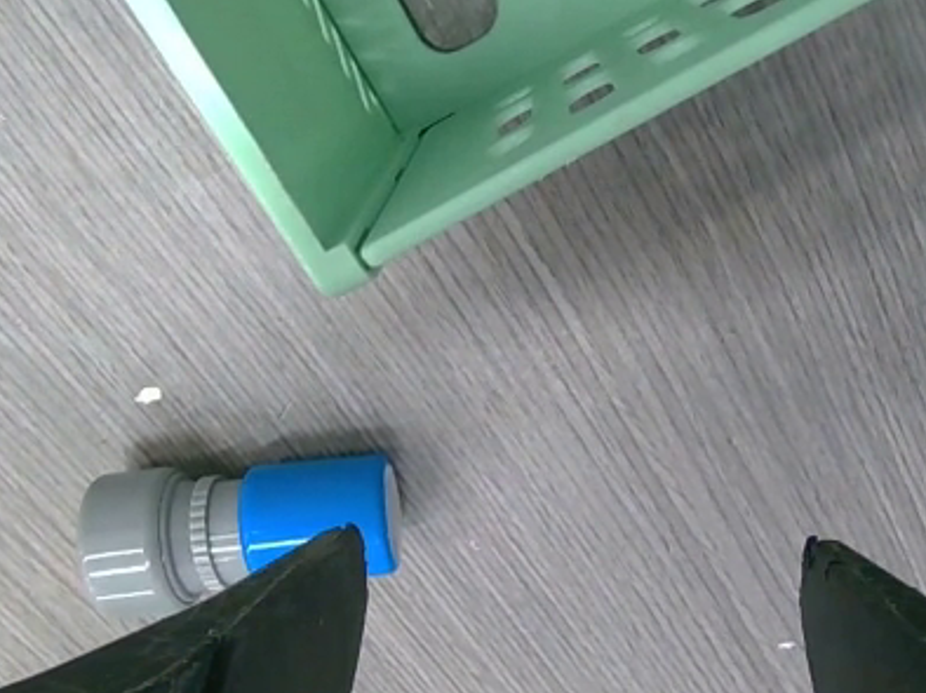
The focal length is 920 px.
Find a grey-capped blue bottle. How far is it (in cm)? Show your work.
Position in the image: (168, 539)
Edges: (80, 553), (397, 513)
Apparent span = √((397 - 80)² + (553 - 513)²) = 320 px
Physical span ≈ 6.5 cm
Distance from the camera = focal length · physical span / apparent span = 920 · 6.5 / 320 = 18.7 cm
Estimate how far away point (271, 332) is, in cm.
20.0
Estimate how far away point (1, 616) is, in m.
0.23
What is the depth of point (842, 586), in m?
0.12
